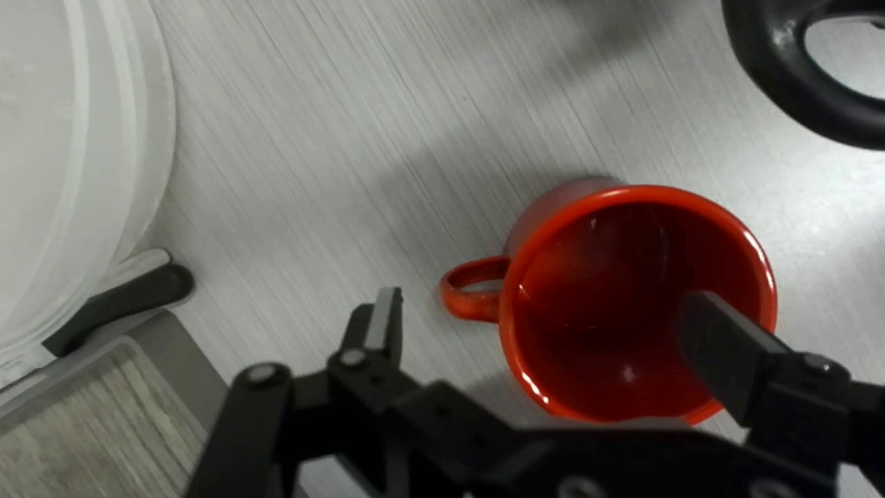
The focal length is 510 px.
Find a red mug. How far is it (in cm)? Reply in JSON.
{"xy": [616, 244], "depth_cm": 24.4}
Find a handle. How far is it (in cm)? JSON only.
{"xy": [840, 113], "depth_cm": 12.2}
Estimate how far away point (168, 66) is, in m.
0.244
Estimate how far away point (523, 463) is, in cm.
7.8
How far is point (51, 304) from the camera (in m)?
0.205
